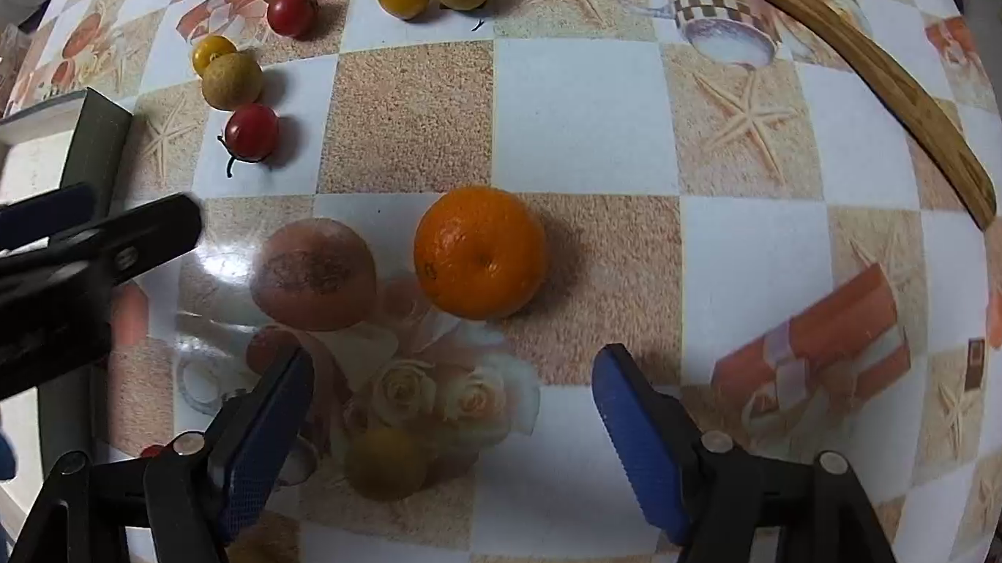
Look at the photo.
<question>Which sits further from the lens, the orange seen at (481, 246) or the red cherry tomato seen at (293, 8)?
A) the red cherry tomato B) the orange</question>
<answer>A)</answer>
<question>the orange seen at (481, 246) how wide
A) 1.5 centimeters B) 2.4 centimeters C) 1.0 centimeters D) 3.7 centimeters</question>
<answer>D)</answer>
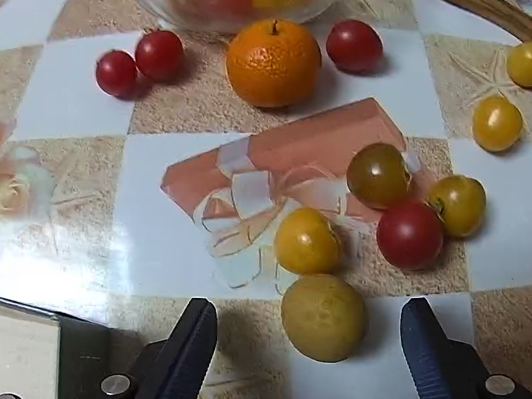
<question>Which sits further from the lens, the round yellow-green fruit seen at (324, 314) or the yellow tomato seen at (494, 120)?
A) the yellow tomato B) the round yellow-green fruit</question>
<answer>A)</answer>
<question>the round yellow-green fruit seen at (324, 314) how wide
A) 0.6 centimeters B) 2.7 centimeters C) 1.3 centimeters D) 0.3 centimeters</question>
<answer>B)</answer>
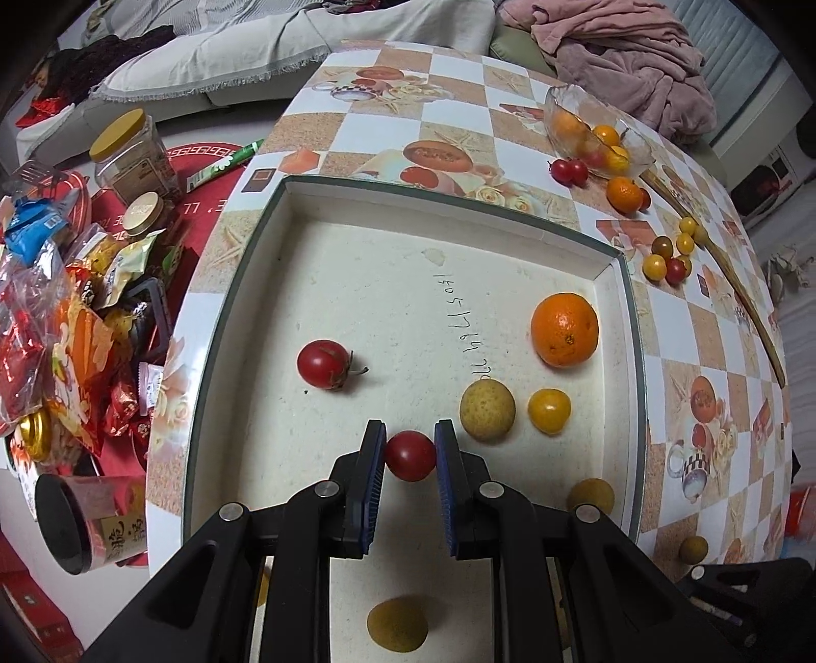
<question>Which sits further from the lens, the long wooden stick or the dark red tomato seen at (409, 452)?
A) the long wooden stick B) the dark red tomato</question>
<answer>A)</answer>
<question>the dark red tomato seen at (409, 452) how wide
In centimeters, please.</question>
<answer>2.0 centimeters</answer>
